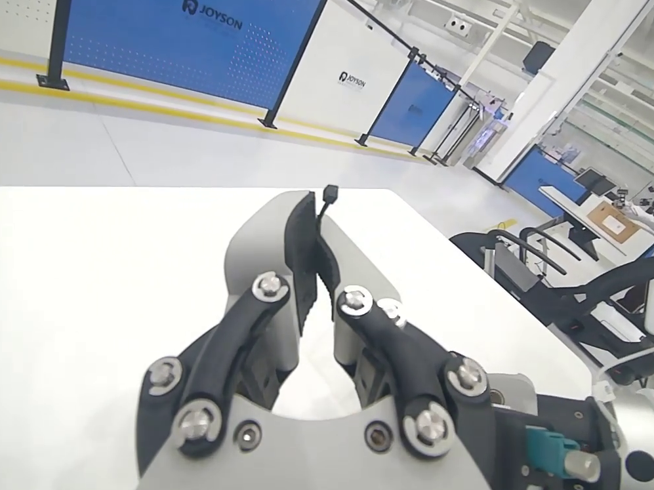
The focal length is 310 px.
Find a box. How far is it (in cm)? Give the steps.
Location: (605, 214)
Edge pixels: (594, 208), (630, 236)
Span in the image = sqrt((630 - 594)**2 + (236 - 208)**2) = 46 px
Real span ~ 28.7 cm
Distance from the camera = focal length * real span / span in the image = 310 * 28.7 / 46 = 193.4 cm
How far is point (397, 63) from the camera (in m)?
3.014
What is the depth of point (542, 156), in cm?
447.0
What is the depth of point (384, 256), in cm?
57.8
